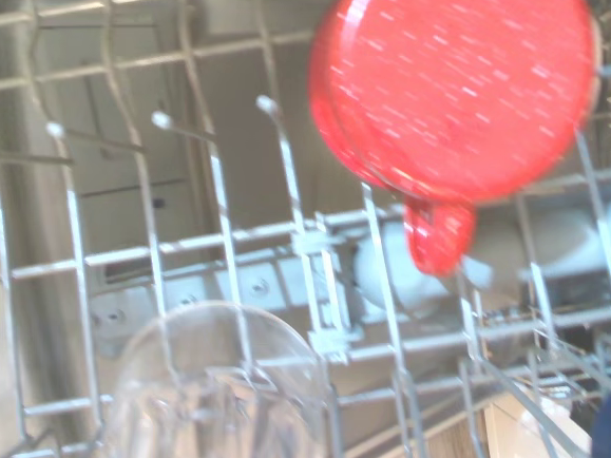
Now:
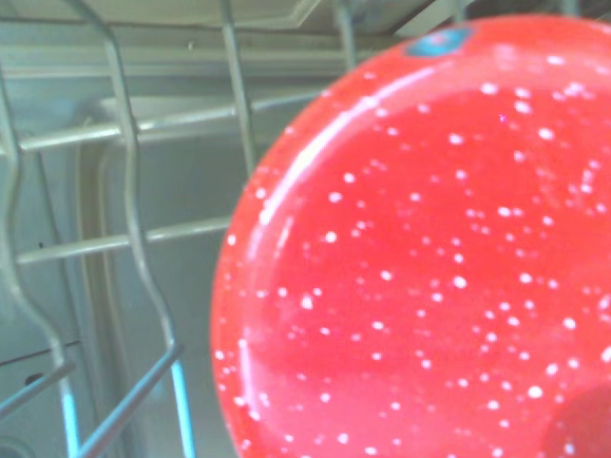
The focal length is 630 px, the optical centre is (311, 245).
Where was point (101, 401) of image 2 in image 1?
[202, 228]
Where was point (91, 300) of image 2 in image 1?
[195, 150]
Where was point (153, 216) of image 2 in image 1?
[239, 92]
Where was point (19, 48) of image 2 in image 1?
out of view
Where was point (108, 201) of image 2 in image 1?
[205, 77]
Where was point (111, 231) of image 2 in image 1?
[208, 101]
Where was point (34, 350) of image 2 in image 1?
[157, 182]
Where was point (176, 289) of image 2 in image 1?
[256, 150]
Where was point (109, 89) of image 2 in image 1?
out of view
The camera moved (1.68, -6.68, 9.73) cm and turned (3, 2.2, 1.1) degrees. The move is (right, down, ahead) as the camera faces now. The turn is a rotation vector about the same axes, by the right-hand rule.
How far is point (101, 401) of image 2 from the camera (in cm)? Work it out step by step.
Match in image 1: (202, 228)
Lens distortion: small
Corrected for the turn = (202, 228) rotated by (-3, -2.2, -1.1) degrees = (177, 263)
Parallax in y = 263 - 401 = -138 px
Pixels from centre = 263 - 245 = 18 px
Depth = (focal length × move down - pixels from centre × move ahead) / parallax = (630 × (-6.68) - 18 × 9.73) / (-138) = (-4208.4 - 175.14) / (-138) = -4383.54 / (-138) = 31.8 cm
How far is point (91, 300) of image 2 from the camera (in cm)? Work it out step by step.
Match in image 1: (195, 150)
Lens distortion: small
Corrected for the turn = (195, 150) rotated by (-3, -2.2, -1.1) degrees = (169, 185)
Parallax in y = 185 - 300 = -115 px
Pixels from centre = 185 - 245 = -60 px
Depth = (focal length × move down - pixels from centre × move ahead) / parallax = (630 × (-6.68) - (-60) × 9.73) / (-115) = (-4208.4 - (-583.8)) / (-115) = -3624.6 / (-115) = 31.5 cm
